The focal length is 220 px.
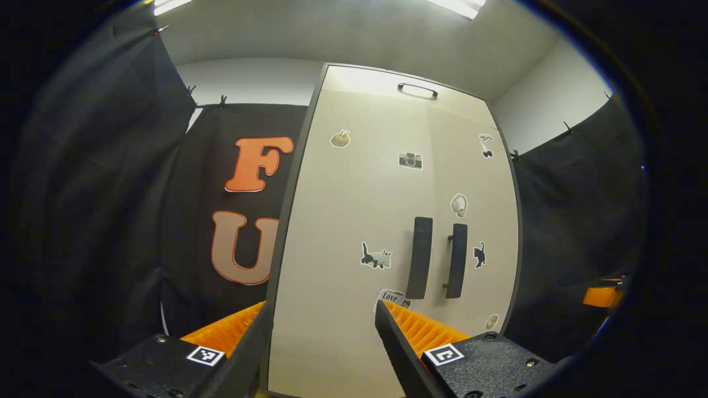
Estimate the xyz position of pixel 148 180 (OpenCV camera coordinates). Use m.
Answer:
(-0.793, -0.096, 0.532)

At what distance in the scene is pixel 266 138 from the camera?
899 mm

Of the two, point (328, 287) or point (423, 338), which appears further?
point (328, 287)

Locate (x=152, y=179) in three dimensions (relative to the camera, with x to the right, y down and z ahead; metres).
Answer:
(-0.800, -0.104, 0.559)

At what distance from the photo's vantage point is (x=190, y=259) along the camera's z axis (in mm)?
676

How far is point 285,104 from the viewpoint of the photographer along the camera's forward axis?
1.002 metres

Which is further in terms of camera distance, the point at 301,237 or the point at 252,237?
the point at 252,237

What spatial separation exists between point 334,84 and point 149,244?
0.926 metres

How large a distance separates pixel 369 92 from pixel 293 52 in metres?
1.845

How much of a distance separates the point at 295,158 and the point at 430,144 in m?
0.291

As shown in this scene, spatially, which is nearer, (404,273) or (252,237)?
(404,273)

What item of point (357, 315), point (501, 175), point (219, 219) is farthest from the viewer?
point (219, 219)

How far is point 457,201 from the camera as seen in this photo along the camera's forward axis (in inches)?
15.40

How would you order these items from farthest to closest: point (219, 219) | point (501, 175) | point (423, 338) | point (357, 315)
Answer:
point (219, 219), point (501, 175), point (357, 315), point (423, 338)

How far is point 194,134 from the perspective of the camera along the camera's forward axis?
0.802 metres

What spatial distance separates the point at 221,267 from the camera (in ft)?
2.358

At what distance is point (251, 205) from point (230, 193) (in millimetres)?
120

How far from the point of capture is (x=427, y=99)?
50.2 cm

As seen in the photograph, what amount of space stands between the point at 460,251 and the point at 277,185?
756mm

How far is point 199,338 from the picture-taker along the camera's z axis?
62 mm

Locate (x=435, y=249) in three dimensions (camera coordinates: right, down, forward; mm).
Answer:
(150, 102, 355)

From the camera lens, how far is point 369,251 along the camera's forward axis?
0.346 meters

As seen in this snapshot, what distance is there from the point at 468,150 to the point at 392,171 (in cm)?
21.8
